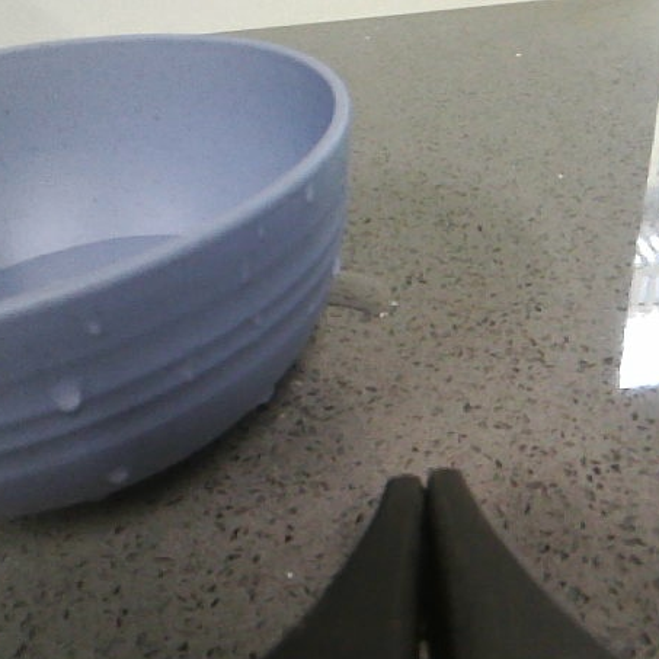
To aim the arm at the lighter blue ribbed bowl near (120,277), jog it 0.047 metres left and 0.041 metres up.
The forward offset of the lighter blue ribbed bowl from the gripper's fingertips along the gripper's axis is 0.006 metres.
